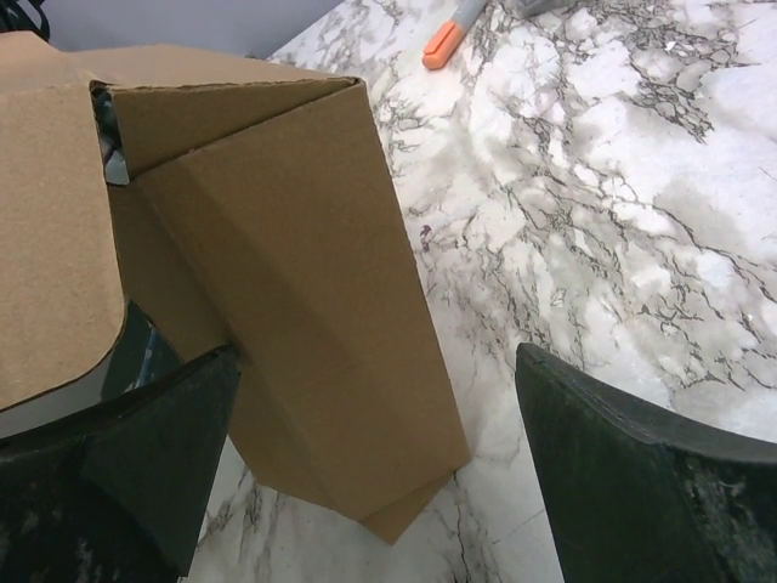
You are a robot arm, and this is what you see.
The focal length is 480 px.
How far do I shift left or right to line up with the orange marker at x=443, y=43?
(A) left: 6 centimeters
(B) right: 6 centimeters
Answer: (B)
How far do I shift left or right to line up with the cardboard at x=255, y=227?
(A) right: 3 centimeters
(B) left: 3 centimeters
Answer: (B)
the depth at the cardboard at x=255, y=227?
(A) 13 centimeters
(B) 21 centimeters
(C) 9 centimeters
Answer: (A)
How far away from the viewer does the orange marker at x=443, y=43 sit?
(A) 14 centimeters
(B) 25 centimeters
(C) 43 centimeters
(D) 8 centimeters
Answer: (C)
